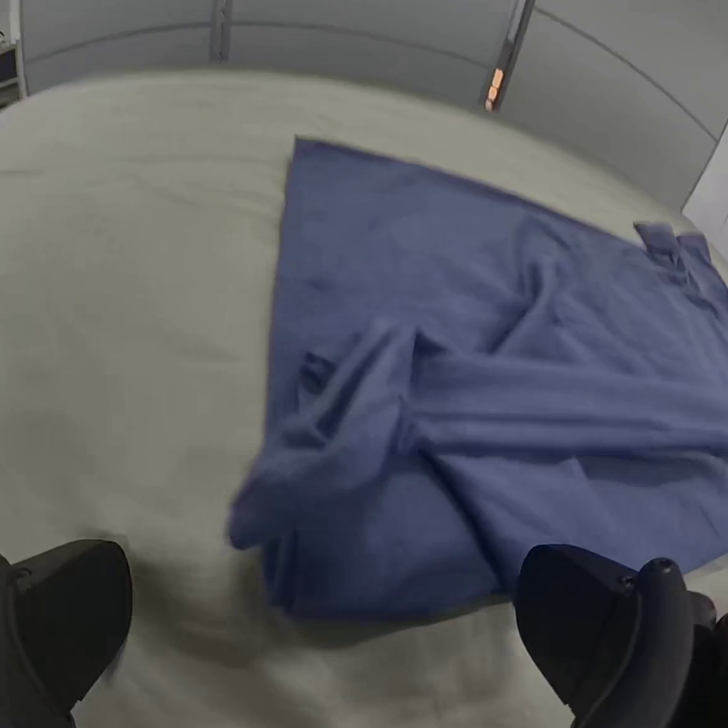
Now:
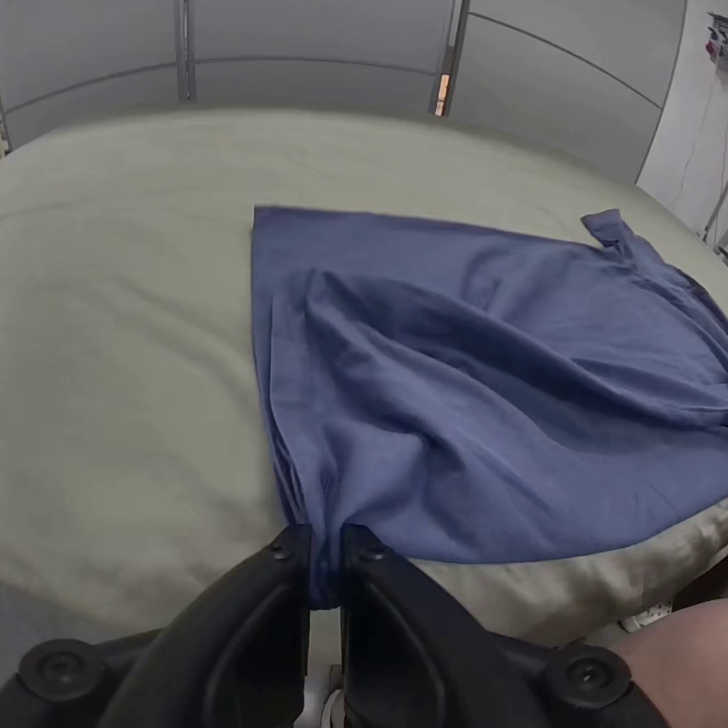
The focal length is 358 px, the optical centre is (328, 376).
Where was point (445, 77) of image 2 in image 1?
[499, 72]
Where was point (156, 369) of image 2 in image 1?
[39, 490]
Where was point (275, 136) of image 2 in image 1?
[305, 100]
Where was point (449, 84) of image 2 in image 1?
[503, 79]
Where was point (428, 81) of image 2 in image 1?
[481, 73]
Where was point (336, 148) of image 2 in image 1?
[381, 122]
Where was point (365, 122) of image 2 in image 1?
[415, 101]
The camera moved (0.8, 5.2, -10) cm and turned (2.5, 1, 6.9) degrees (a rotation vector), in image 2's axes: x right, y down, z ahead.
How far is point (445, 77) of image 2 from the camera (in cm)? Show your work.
Same point in image 1: (499, 72)
Lens distortion: too large to triangulate
Depth ≈ 102.9 cm
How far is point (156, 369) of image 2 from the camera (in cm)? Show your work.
Same point in image 1: (39, 490)
Lens distortion: too large to triangulate
Depth ≈ 17.9 cm
